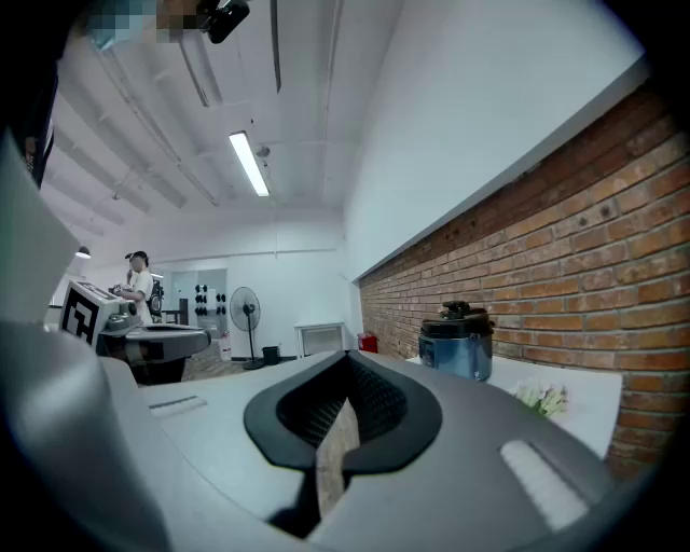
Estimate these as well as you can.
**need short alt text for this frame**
Fisheye gripper view of a countertop cooker by a brick wall

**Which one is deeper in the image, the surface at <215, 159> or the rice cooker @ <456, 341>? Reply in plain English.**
Of the rice cooker @ <456, 341> and the surface at <215, 159>, the more distant from the viewpoint is the surface at <215, 159>.

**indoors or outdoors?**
Indoors

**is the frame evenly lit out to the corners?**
No, the corners are black from heavy vignetting

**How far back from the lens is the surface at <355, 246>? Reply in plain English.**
The estimated depth of the surface at <355, 246> from the camera is 2.47 m.

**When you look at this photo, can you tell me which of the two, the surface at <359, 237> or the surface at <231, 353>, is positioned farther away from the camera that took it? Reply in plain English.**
Between the surface at <359, 237> and the surface at <231, 353>, the greater distance from the camera belongs to the surface at <231, 353>.

